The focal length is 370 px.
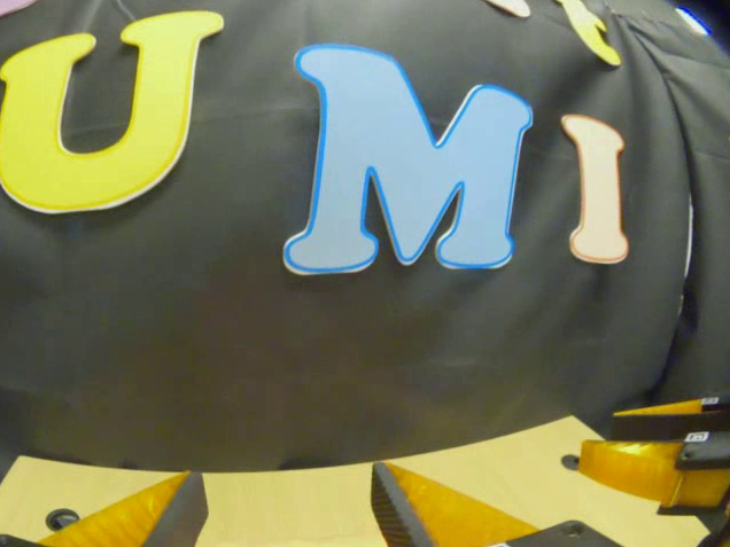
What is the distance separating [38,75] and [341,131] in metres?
0.459

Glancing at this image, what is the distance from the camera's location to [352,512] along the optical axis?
435 mm

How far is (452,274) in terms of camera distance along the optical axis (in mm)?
544

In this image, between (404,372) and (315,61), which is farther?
(404,372)

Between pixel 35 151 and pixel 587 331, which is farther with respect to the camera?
pixel 587 331

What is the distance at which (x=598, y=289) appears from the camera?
26.34 inches

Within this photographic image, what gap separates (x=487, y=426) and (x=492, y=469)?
111 mm

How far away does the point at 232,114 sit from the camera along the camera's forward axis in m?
0.406

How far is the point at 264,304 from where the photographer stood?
0.462 meters

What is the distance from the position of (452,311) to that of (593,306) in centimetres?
37.7

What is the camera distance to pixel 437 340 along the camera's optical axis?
1.836 ft

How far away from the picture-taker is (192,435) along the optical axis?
1.505ft

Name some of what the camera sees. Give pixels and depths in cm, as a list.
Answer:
- light wooden tabletop (284, 497): 44.8 cm

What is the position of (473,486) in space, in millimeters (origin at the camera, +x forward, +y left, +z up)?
(503, -206, -390)

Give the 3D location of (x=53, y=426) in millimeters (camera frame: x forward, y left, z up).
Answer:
(376, 483, -271)

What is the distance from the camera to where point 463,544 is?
0.076 metres

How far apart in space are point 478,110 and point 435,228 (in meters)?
0.234
